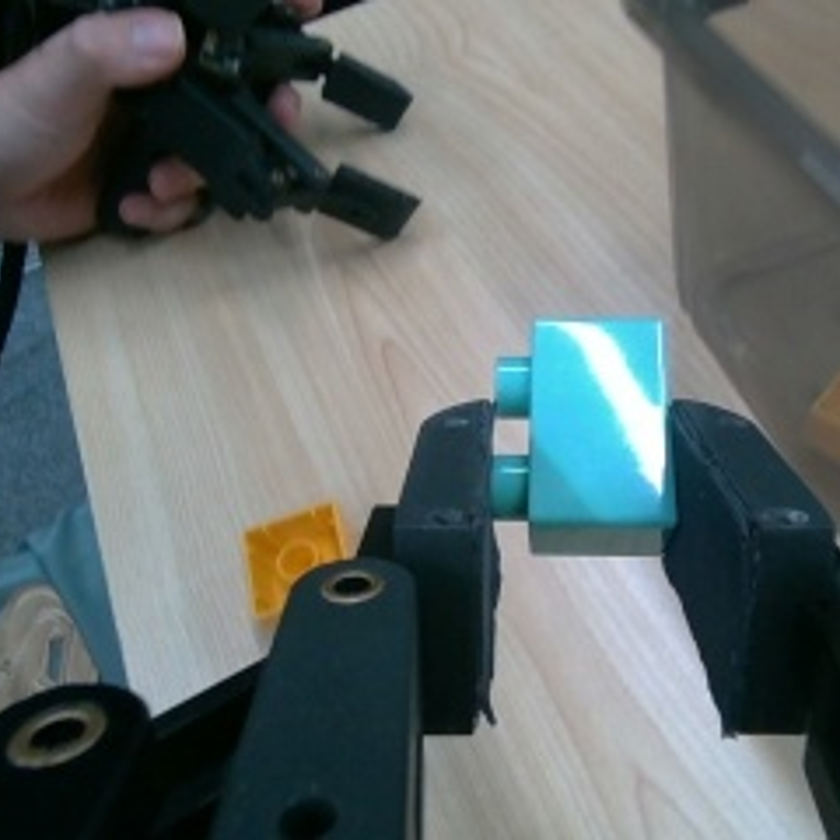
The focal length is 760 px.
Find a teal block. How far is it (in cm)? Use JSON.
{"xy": [589, 484], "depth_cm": 9.3}
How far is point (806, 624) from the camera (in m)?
0.07
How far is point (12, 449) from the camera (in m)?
1.13
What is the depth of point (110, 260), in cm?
35.9
